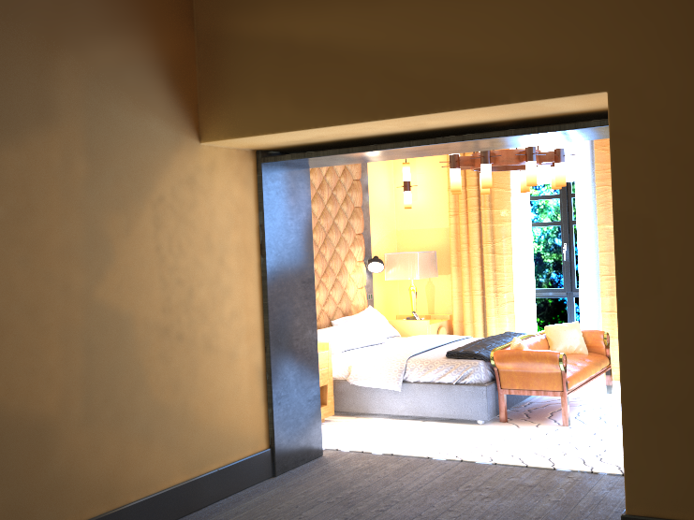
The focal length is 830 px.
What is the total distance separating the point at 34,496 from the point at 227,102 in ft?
7.91

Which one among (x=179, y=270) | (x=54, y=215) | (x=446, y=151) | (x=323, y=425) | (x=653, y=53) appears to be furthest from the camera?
(x=323, y=425)

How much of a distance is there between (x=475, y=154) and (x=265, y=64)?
8.84 ft

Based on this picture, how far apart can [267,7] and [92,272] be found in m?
1.82

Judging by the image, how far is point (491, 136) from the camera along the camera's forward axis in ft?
15.5

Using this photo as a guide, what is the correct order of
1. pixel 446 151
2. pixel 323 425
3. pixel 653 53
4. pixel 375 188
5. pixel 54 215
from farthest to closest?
pixel 375 188
pixel 323 425
pixel 446 151
pixel 54 215
pixel 653 53

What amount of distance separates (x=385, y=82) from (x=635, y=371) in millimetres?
1973

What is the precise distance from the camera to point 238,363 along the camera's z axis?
538 centimetres

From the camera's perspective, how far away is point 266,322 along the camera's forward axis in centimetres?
561

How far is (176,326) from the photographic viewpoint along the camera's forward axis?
4909mm

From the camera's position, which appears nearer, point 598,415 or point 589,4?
point 589,4

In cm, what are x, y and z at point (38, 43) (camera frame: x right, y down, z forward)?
(-151, -106, 415)

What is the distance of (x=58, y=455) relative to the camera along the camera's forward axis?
4176mm

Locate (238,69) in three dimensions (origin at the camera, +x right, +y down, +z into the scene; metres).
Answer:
(-0.64, -1.13, 4.97)

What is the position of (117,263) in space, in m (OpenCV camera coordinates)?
(-1.23, 0.02, 4.54)

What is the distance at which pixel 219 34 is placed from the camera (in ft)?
16.5

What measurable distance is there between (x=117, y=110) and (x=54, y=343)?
51.1 inches

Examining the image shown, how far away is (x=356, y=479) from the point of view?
5455 millimetres

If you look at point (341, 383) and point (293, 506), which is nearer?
point (293, 506)

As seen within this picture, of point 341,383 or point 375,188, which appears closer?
point 341,383

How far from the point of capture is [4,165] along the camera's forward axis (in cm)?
397

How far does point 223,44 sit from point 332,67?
2.63 feet

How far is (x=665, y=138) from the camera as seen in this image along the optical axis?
3.72 metres
